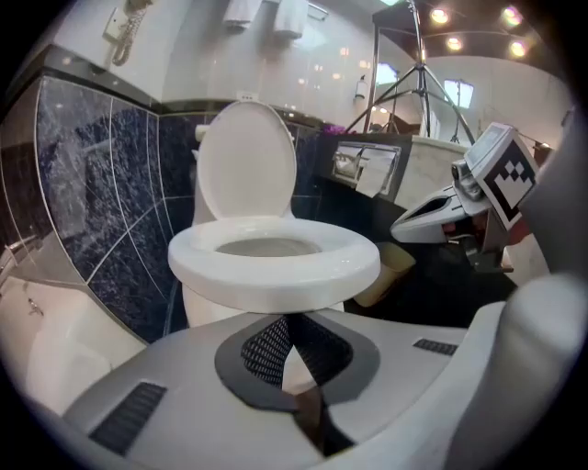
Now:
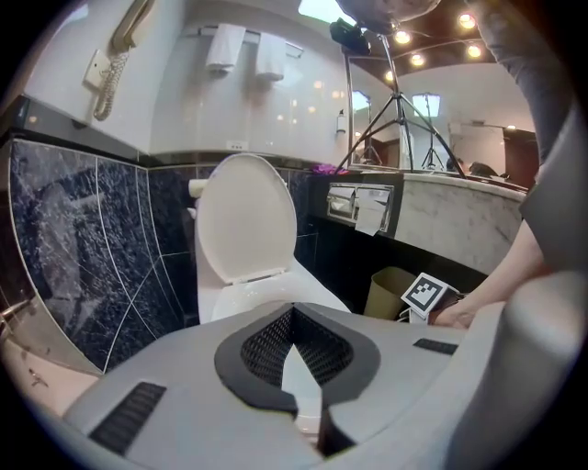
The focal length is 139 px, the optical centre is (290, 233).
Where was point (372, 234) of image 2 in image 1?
[372, 196]
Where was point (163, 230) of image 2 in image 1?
[168, 174]
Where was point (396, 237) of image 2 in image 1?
[396, 201]
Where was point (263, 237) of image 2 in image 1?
[260, 182]
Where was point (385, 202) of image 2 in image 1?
[390, 163]
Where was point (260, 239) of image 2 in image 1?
[257, 183]
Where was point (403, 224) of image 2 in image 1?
[405, 188]
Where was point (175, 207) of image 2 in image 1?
[182, 152]
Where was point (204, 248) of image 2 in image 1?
[202, 187]
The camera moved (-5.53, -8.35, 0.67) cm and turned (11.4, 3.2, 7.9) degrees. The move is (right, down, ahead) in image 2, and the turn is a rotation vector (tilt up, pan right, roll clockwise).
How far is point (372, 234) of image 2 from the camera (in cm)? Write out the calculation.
Match in image 1: (372, 196)
Lens distortion: too large to triangulate
Depth by eye: about 48.2 cm
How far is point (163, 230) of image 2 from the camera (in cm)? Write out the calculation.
Match in image 1: (168, 174)
Lens distortion: too large to triangulate
Depth by eye: about 51.6 cm
